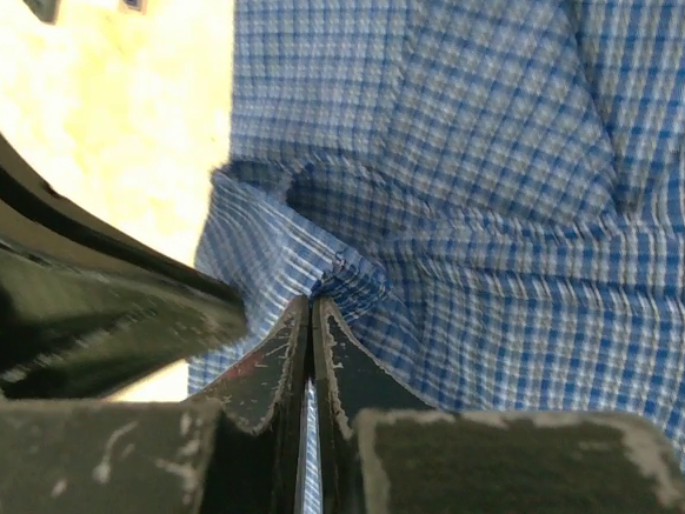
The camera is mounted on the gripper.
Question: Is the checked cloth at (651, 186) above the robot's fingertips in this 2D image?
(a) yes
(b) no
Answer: a

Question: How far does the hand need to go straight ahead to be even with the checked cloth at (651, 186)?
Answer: 0.027 meters

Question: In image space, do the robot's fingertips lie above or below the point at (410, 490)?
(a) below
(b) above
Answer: b

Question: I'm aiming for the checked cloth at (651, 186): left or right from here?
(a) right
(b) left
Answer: a

